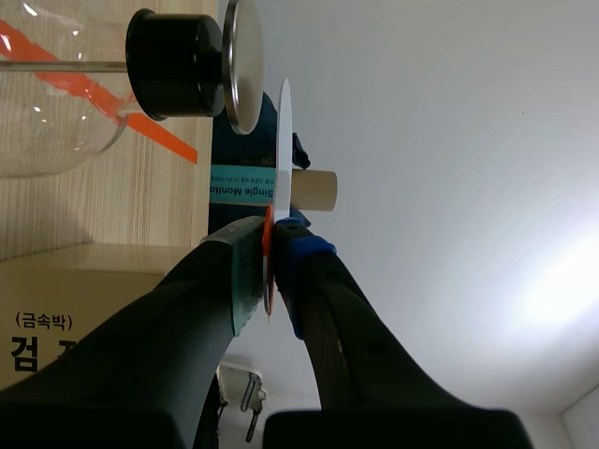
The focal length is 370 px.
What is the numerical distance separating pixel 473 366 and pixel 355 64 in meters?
1.765

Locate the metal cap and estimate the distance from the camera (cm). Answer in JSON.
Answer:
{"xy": [244, 64], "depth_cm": 14.1}

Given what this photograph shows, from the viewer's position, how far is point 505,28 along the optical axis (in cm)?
98.2

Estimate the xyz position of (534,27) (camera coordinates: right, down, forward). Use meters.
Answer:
(0.620, -0.527, 0.976)

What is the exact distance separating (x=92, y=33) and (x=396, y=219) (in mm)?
1301

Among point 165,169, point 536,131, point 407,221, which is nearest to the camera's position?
point 165,169

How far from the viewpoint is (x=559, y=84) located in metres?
1.046

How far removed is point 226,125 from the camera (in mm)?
654

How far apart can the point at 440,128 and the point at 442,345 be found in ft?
4.084

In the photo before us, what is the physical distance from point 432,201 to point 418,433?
134.6cm

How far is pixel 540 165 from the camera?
1.189 meters

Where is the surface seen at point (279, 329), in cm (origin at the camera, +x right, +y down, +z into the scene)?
(-13.9, 57.1, 194.7)

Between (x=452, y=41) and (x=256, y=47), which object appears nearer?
(x=256, y=47)

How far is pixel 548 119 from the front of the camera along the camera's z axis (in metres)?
1.103

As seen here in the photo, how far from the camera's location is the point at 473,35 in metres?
0.995

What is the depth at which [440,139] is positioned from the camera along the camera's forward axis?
1167 mm

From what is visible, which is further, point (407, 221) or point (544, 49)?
point (407, 221)

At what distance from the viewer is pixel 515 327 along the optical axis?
1.742 meters
